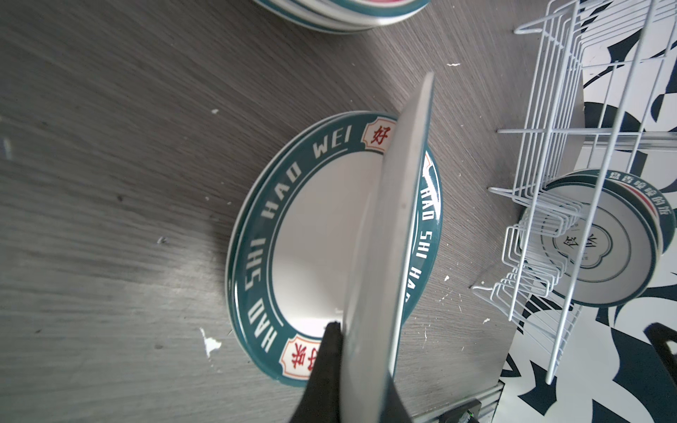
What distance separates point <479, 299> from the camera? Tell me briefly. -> Roughly 40.6 cm.
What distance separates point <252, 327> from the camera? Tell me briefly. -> Roughly 11.1 cm.
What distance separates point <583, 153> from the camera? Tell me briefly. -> Roughly 69.5 cm.
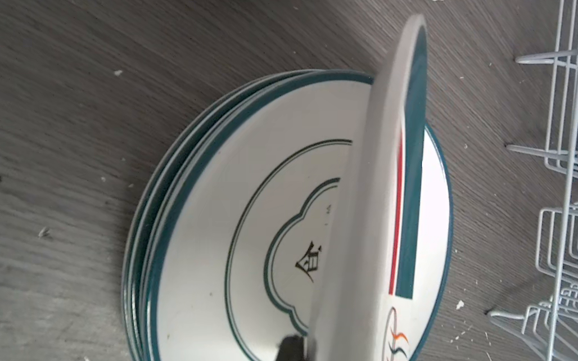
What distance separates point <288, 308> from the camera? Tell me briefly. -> Roughly 18.1 cm.
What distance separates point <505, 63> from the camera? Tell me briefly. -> Roughly 31.6 cm.
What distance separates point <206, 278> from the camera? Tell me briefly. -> Roughly 14.9 cm.
